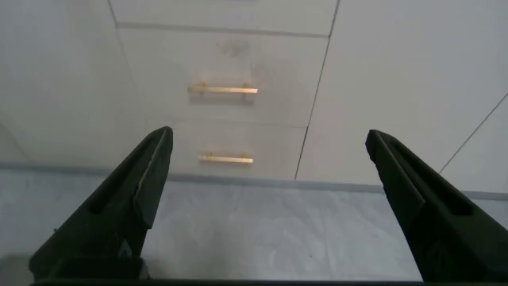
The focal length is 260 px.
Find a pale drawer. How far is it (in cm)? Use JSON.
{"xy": [290, 16], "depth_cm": 48.1}
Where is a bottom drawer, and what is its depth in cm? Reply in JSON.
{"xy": [207, 143], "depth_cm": 73.7}
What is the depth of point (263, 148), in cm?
75.1
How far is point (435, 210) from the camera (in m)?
0.082
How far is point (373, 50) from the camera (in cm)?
52.5
